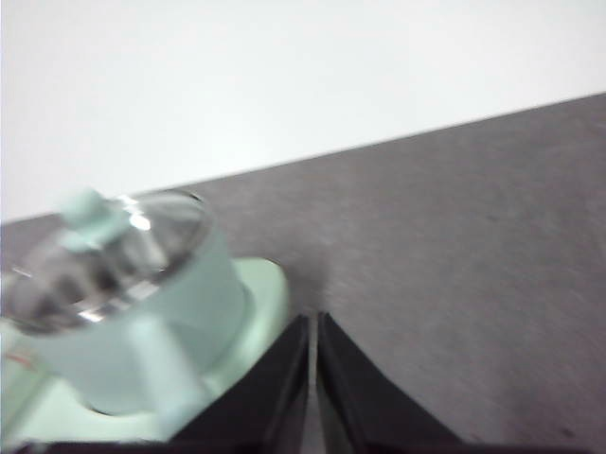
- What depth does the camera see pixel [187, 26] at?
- Roughly 68.1 centimeters.
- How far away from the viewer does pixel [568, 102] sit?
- Roughly 64.9 centimeters.
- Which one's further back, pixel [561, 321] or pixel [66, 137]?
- Pixel [66, 137].
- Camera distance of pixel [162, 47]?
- Roughly 70.6 centimeters.
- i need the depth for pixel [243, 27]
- Roughly 66.9 centimeters.
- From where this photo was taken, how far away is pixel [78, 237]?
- Roughly 29.1 centimeters.
